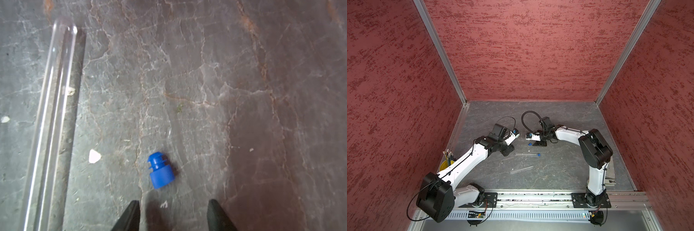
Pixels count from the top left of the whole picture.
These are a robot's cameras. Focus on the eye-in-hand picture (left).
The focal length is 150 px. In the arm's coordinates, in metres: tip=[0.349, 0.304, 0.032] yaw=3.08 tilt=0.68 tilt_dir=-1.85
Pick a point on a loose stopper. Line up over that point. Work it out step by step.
Loose stopper: pixel (160, 171)
Where the gripper would land: (167, 202)
Error right in the picture: about -0.006 m
Error up in the picture: about 0.022 m
Picture right, in the arm's axes = (cos(yaw), sin(yaw)) = (cos(3.08), sin(3.08)) = (-0.998, 0.062)
Picture up, in the arm's axes = (-sin(yaw), cos(yaw)) = (-0.062, -0.998)
Move = error right * picture right + error up * picture up = -0.006 * (-0.998, 0.062) + 0.022 * (-0.062, -0.998) = (0.005, -0.022) m
Target = tip + move = (0.349, 0.304) + (0.005, -0.022) = (0.354, 0.282) m
Length of the move = sqrt(0.005^2 + (-0.022)^2) = 0.023 m
Already lined up (within 0.02 m)? 0.023 >= 0.02, so no
